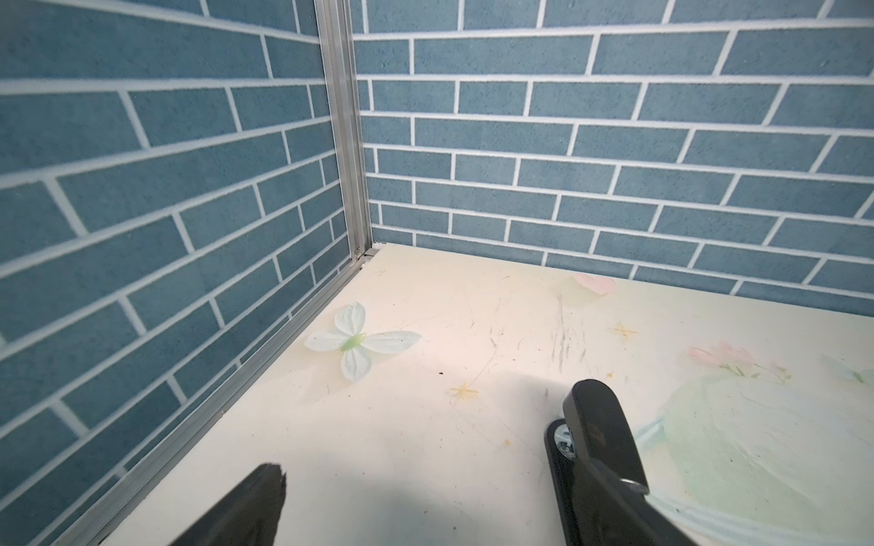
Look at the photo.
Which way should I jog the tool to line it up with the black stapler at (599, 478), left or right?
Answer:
Right.
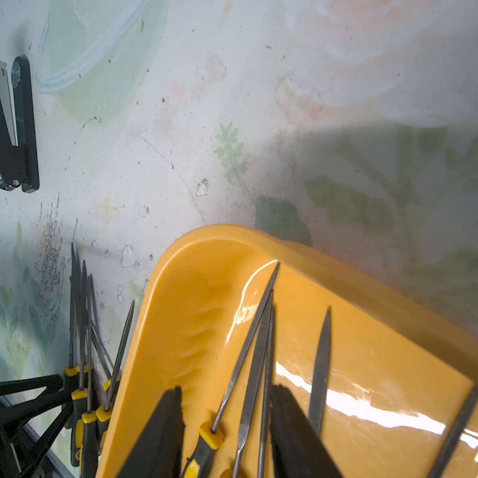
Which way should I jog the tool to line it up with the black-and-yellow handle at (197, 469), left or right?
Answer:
Left.
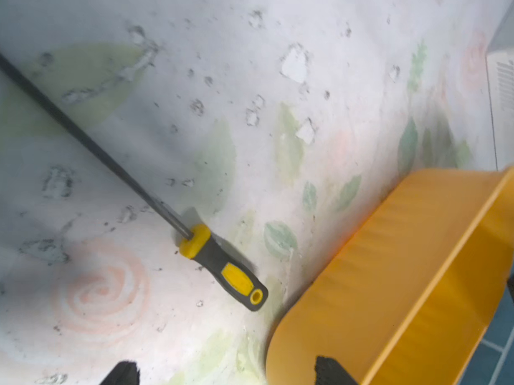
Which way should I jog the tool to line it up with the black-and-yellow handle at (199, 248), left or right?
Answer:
Left.
